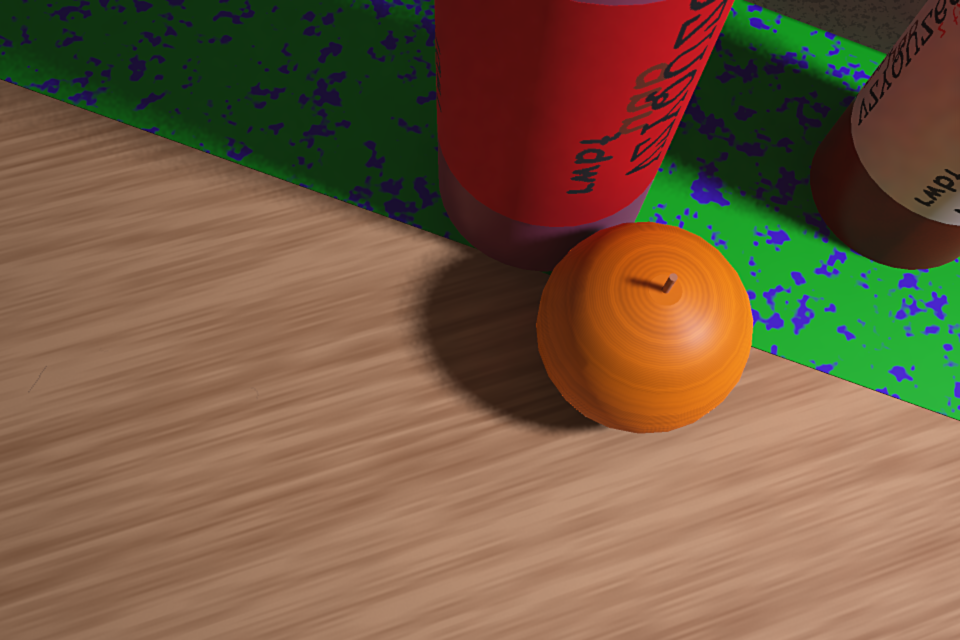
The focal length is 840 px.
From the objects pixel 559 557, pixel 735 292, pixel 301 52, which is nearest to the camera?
pixel 735 292

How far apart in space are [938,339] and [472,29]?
234 millimetres

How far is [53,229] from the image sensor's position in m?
0.344

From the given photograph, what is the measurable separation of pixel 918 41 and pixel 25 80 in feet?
1.168

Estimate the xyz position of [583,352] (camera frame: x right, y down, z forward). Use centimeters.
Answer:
(3.4, 1.1, 27.2)

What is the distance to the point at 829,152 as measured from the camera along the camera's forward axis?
346mm

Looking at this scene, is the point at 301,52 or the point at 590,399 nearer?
the point at 590,399

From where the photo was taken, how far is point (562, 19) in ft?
0.674

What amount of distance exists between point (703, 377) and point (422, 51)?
0.668ft

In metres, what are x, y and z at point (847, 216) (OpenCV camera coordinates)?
(0.149, -0.042, 0.342)

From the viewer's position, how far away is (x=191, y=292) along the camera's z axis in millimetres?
336

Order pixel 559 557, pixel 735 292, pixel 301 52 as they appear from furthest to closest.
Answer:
pixel 301 52
pixel 559 557
pixel 735 292

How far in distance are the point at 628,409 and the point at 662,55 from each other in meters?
0.112

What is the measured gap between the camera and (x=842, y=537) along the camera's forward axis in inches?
12.24

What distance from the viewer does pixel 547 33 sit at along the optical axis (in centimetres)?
21.2

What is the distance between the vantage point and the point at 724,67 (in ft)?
1.256

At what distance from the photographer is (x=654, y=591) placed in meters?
0.302

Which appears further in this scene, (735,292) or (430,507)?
(430,507)

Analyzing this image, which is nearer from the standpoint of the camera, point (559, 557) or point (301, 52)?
point (559, 557)

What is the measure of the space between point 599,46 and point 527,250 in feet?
0.402

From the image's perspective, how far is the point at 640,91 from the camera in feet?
0.768

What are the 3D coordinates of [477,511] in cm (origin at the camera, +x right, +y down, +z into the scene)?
(-0.1, 7.1, 31.0)

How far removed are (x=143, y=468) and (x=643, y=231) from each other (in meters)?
0.200
